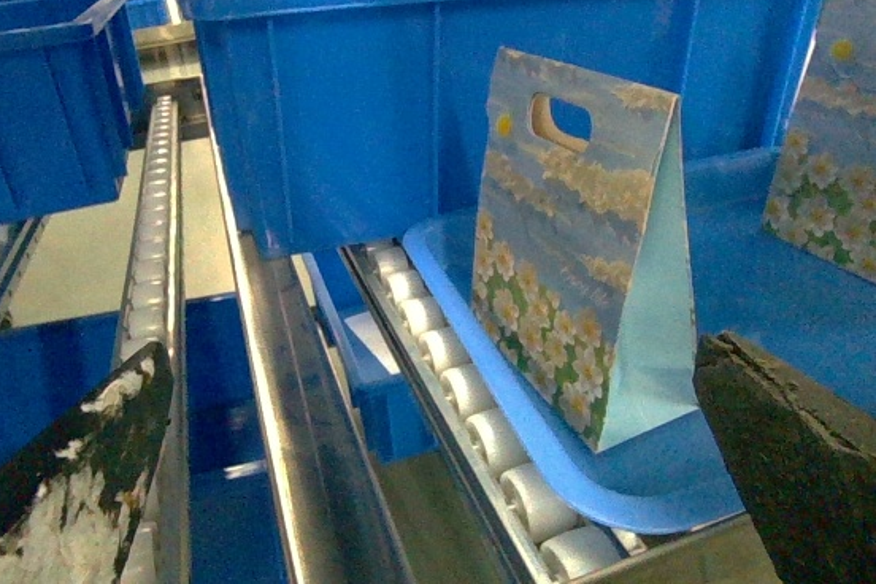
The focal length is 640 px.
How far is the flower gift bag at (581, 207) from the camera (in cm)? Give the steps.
True span ≈ 15.7 cm
Endpoints: (579, 69), (586, 442)
Apparent span = √((586 - 579)² + (442 - 69)²) = 373 px
Distance = focal length · true span / apparent span = 640 · 15.7 / 373 = 26.9 cm
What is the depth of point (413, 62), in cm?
38.6
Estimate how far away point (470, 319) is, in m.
0.322
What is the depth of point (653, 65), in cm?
44.7
